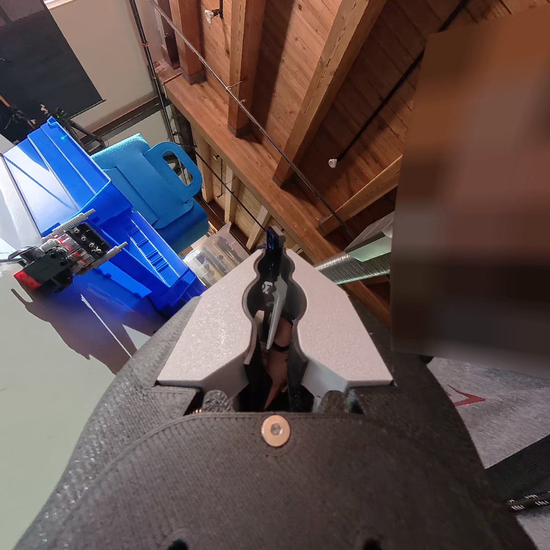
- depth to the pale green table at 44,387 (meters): 0.13
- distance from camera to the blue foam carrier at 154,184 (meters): 0.68
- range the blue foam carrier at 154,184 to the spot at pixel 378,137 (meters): 2.79
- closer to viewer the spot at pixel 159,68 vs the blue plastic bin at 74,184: blue plastic bin at 74,184
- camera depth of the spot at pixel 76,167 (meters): 0.32
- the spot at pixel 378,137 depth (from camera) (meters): 2.62
